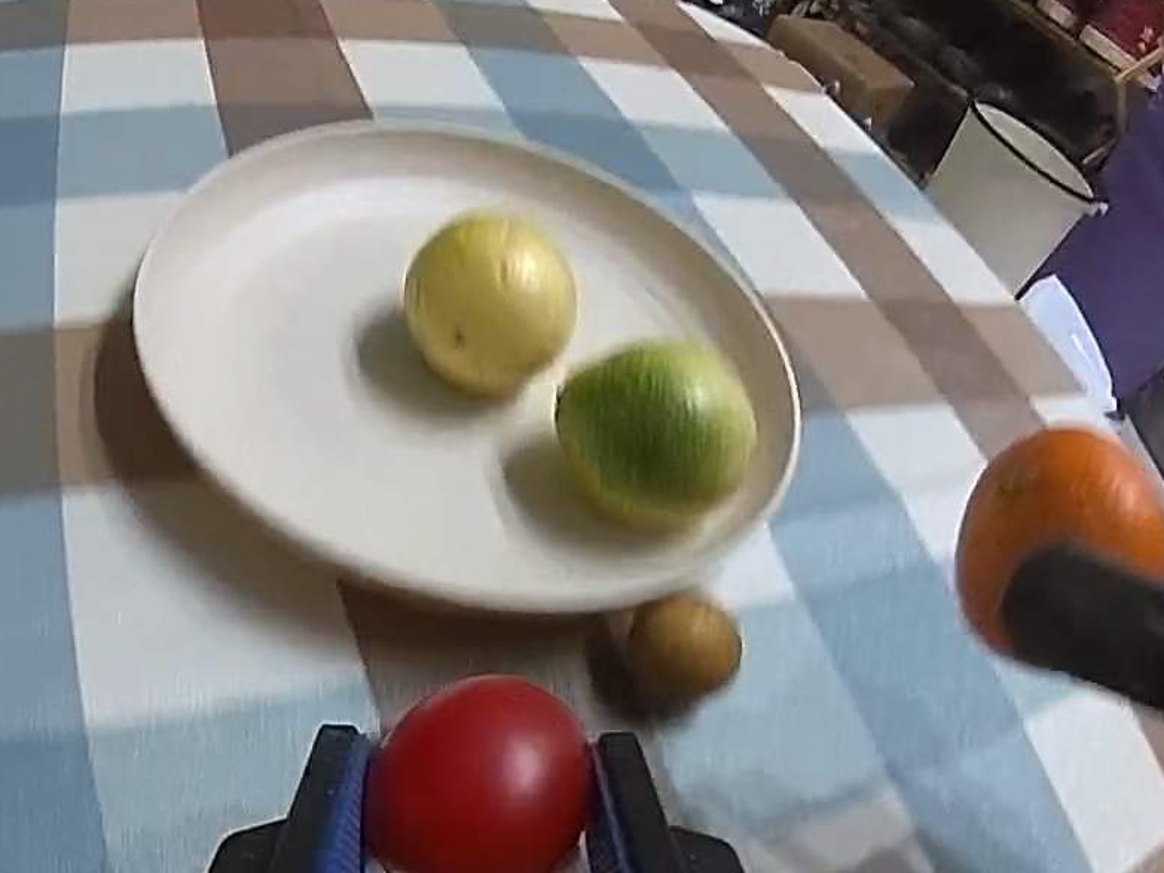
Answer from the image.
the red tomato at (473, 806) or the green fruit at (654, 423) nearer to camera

The red tomato.

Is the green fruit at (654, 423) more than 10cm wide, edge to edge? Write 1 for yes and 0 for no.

0

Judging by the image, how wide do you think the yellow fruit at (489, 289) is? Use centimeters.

4.7cm.

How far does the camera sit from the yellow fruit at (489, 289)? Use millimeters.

234mm.

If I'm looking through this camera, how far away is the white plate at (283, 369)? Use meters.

0.254m.

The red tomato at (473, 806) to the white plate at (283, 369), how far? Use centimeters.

17.4cm.

